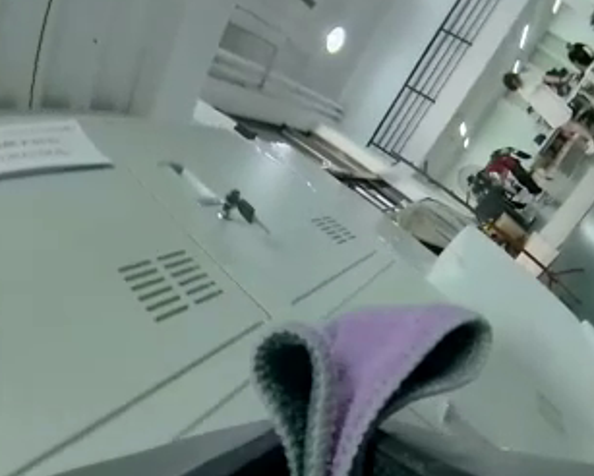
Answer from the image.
[INFO] point 186,175-to-point 455,39 depth gap: 4.3m
[INFO] point 55,285-to-point 395,175 depth gap: 5.3m
[INFO] viewer distance to point 345,14: 4.6m
[INFO] deeper of point 266,35 and point 384,171: point 384,171
[INFO] distance between point 395,175 and point 345,14: 3.1m
